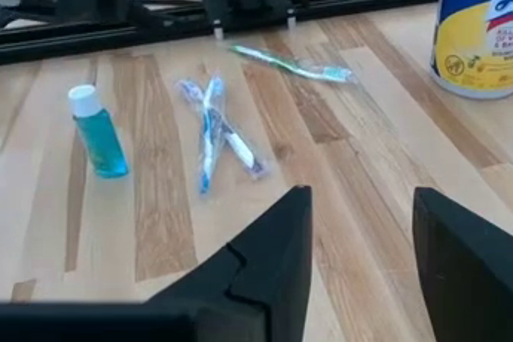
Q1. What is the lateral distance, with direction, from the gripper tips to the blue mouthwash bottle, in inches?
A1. Left 8.1 inches

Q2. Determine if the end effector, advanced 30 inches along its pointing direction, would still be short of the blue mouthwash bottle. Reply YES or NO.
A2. NO

